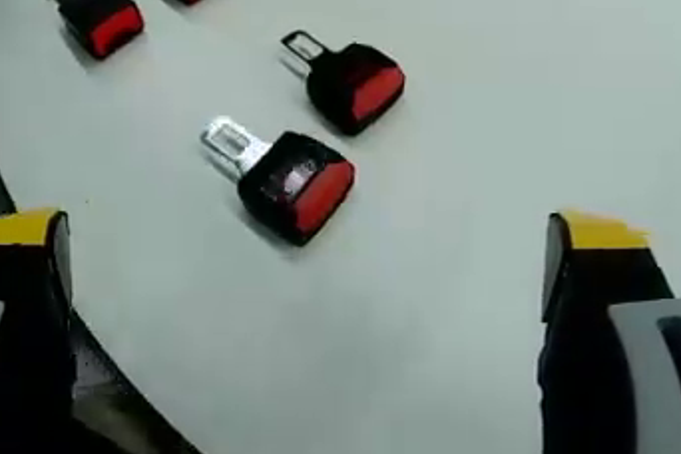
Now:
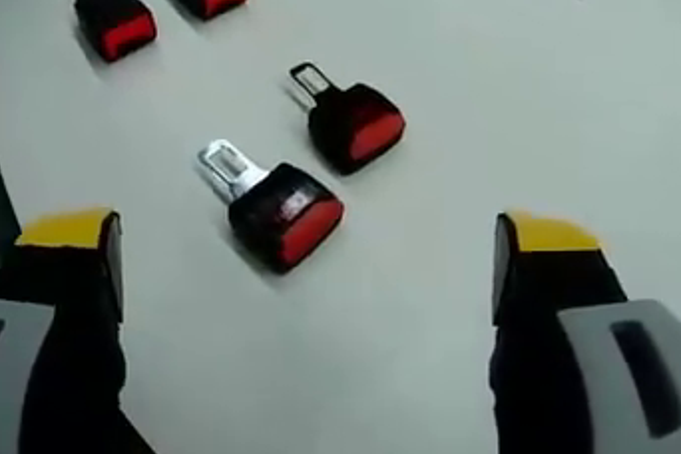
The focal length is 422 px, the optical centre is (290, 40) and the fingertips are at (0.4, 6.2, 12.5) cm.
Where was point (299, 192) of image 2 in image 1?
[307, 159]
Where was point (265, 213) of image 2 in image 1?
[275, 185]
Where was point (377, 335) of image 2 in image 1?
[406, 294]
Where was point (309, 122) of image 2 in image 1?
[307, 88]
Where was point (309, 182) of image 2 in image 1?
[316, 147]
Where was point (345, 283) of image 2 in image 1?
[363, 246]
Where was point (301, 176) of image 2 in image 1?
[307, 142]
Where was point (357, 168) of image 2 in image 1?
[362, 128]
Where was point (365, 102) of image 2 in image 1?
[361, 61]
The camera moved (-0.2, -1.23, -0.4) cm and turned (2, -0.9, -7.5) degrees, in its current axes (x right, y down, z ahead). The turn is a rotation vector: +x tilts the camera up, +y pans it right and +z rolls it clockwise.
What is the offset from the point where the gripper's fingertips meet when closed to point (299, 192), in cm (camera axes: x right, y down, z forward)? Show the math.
Same point in image 1: (307, 159)
Lens distortion: too large to triangulate
Estimated depth ≈ 21.7 cm
Right of the camera ≈ 0.5 cm
Down from the camera ≈ 8.2 cm
Offset = (right, down, depth) - fingertips = (0.5, 8.2, 21.7) - (0.4, 6.2, 12.5) = (0.1, 2.0, 9.2) cm
Between the fingers? no
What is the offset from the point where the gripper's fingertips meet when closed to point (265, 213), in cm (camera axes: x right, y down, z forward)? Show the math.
Same point in image 1: (275, 185)
Lens distortion: too large to triangulate
Estimated depth ≈ 21.0 cm
Right of the camera ≈ -1.3 cm
Down from the camera ≈ 9.1 cm
Offset = (right, down, depth) - fingertips = (-1.3, 9.1, 21.0) - (0.4, 6.2, 12.5) = (-1.7, 2.9, 8.5) cm
Between the fingers? no
